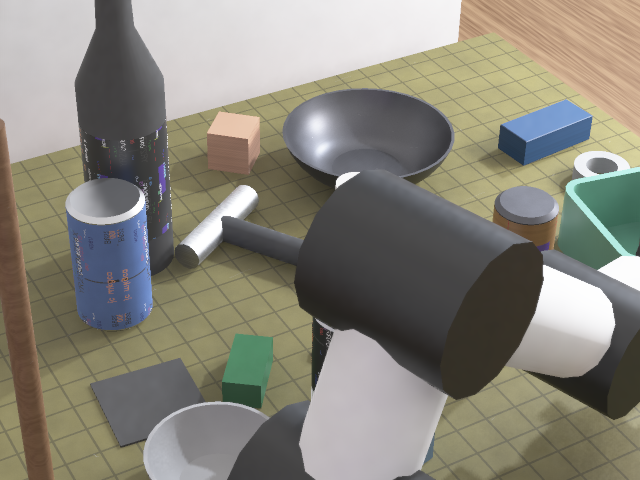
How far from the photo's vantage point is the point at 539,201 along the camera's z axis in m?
1.141

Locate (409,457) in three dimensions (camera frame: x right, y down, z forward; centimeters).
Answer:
(4.9, 11.9, 76.1)

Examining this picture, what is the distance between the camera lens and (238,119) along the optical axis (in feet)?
4.624

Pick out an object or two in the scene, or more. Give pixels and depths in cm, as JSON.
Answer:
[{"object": "can", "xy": [110, 253], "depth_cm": 115.1}]

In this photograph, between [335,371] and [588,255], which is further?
[588,255]

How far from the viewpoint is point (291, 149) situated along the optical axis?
1358 millimetres

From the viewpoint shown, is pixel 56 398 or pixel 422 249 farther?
pixel 56 398

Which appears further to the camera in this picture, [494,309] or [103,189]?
[103,189]

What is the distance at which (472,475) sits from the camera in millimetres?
1076

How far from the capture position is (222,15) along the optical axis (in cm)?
155.5

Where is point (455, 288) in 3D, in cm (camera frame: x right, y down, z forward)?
(6.8, 2.4, 69.7)

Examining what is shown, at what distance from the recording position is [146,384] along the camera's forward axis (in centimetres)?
115.0

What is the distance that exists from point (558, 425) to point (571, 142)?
1.388 feet

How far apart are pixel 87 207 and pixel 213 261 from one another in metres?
0.178

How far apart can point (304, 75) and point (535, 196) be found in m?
0.574

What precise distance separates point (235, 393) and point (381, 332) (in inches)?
16.53

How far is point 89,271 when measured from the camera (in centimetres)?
116.6

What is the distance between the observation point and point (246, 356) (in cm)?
114.5
